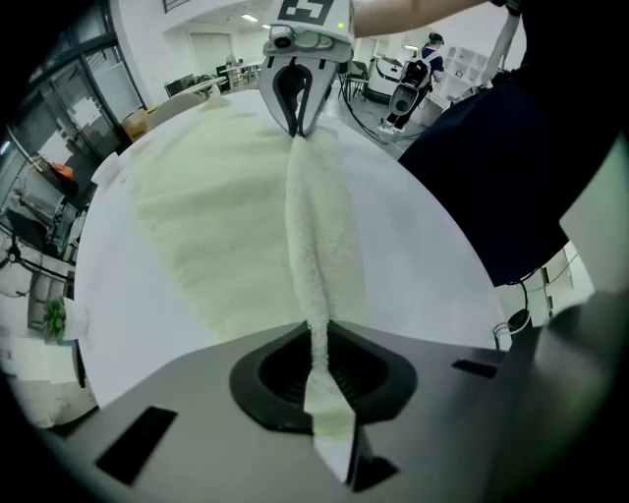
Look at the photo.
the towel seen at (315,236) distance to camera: 140 millimeters
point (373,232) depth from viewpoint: 156 millimeters
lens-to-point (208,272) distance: 126 millimeters
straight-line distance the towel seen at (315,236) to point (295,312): 73 millimeters
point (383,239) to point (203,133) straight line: 386 millimeters
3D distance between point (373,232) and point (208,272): 176 millimeters
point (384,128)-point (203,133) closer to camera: point (203,133)
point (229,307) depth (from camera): 117 millimeters
